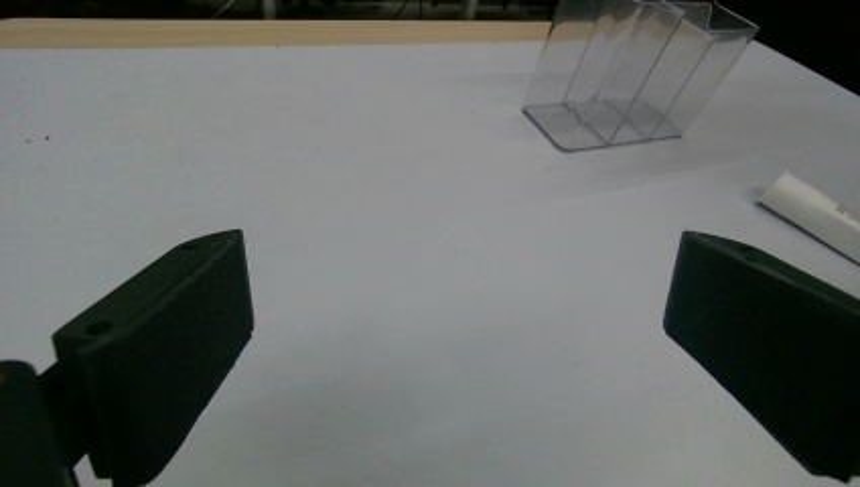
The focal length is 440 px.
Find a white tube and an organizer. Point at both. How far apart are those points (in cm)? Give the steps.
White tube: at (792, 197), depth ≈ 29.8 cm
Organizer: at (637, 59), depth ≈ 29.6 cm
Offset in the image plane ≈ 14.1 cm
Depth offset = 29.8 - 29.6 = 0.2 cm
Total distance = sqrt(offset in the image plane^2 + depth offset^2) = sqrt(14.1^2 + 0.2^2) = 14.1 cm
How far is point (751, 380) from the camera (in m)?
0.08
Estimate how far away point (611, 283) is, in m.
0.23
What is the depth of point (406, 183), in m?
0.26
